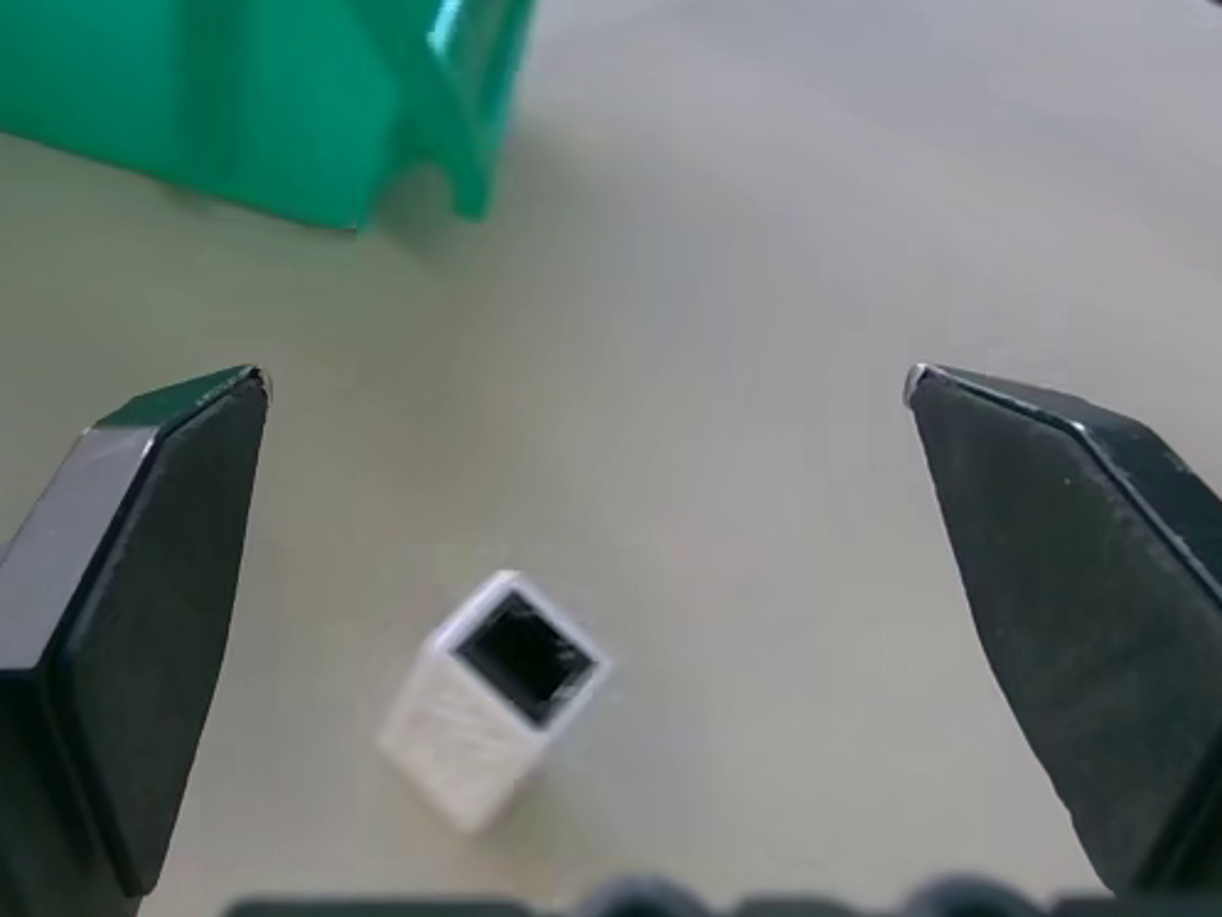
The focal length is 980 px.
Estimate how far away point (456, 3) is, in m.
0.19
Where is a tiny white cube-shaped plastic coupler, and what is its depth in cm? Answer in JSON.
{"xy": [495, 696], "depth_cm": 12.2}
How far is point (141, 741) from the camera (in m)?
0.07
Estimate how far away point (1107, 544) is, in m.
0.07
